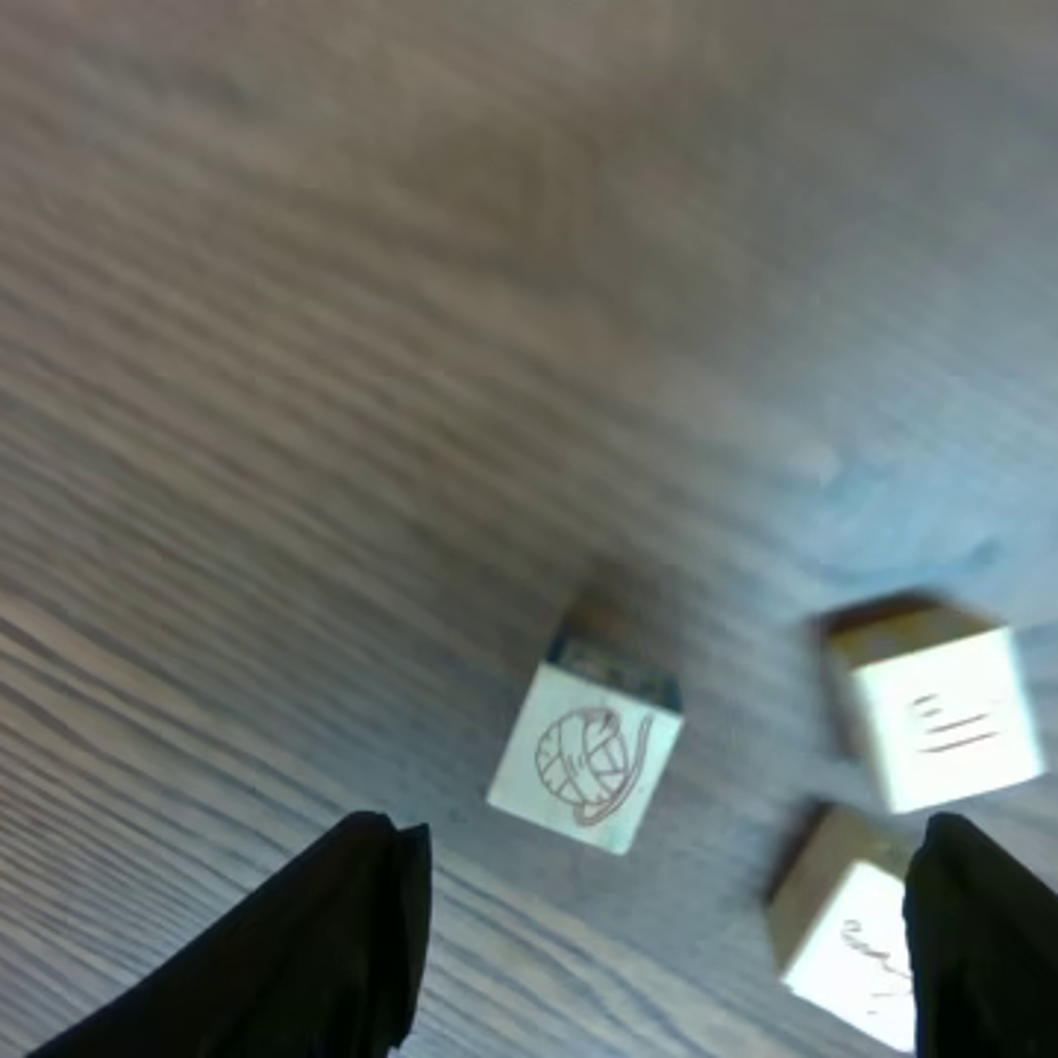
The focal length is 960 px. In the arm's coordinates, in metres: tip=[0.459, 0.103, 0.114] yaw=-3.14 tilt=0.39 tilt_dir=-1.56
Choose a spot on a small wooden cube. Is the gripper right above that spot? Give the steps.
Small wooden cube: pixel (603, 709)
Where the gripper would land: (632, 669)
Gap right in the picture ≈ -0.005 m
Gap up in the picture ≈ -0.006 m
Picture right, in the arm's axes = (cos(yaw), sin(yaw)) = (cos(-3.14), sin(-3.14)) = (-1.000, -0.002)
Picture up, in the arm's axes = (-sin(yaw), cos(yaw)) = (0.002, -1.000)
Move = gap right × picture right + gap up × picture up = -0.005 × (-1.000, -0.002) + (-0.006) × (0.002, -1.000) = (0.005, 0.006) m
New position = tip + move = (0.459, 0.103) + (0.005, 0.006) = (0.464, 0.109) m
Distance to move = √(0.005² + 0.006²) = 0.008 m
Lined up (within 0.02 m)? 0.008 < 0.02, so yes
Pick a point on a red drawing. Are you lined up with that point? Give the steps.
Red drawing: pixel (589, 765)
Where the gripper would land: (632, 669)
Gap right in the picture ≈ -0.008 m
Gap up in the picture ≈ -0.017 m
Picture right, in the arm's axes = (cos(yaw), sin(yaw)) = (cos(-3.14), sin(-3.14)) = (-1.000, -0.002)
Picture up, in the arm's axes = (-sin(yaw), cos(yaw)) = (0.002, -1.000)
Move = gap right × picture right + gap up × picture up = -0.008 × (-1.000, -0.002) + (-0.017) × (0.002, -1.000) = (0.008, 0.017) m
New position = tip + move = (0.459, 0.103) + (0.008, 0.017) = (0.467, 0.120) m
Distance to move = √(0.008² + 0.017²) = 0.019 m
Lined up (within 0.02 m)? 0.019 < 0.02, so yes
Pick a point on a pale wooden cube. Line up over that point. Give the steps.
Pale wooden cube: pixel (839, 906)
Where the gripper would land: (632, 669)
Gap right in the picture ≈ 0.041 m
Gap up in the picture ≈ -0.044 m
Picture right, in the arm's axes = (cos(yaw), sin(yaw)) = (cos(-3.14), sin(-3.14)) = (-1.000, -0.002)
Picture up, in the arm's axes = (-sin(yaw), cos(yaw)) = (0.002, -1.000)
Move = gap right × picture right + gap up × picture up = 0.041 × (-1.000, -0.002) + (-0.044) × (0.002, -1.000) = (-0.041, 0.044) m
New position = tip + move = (0.459, 0.103) + (-0.041, 0.044) = (0.418, 0.147) m
Distance to move = √((-0.041)² + 0.044²) = 0.060 m
Lined up before moving (within 0.02 m)? 0.060 ≥ 0.02, so no
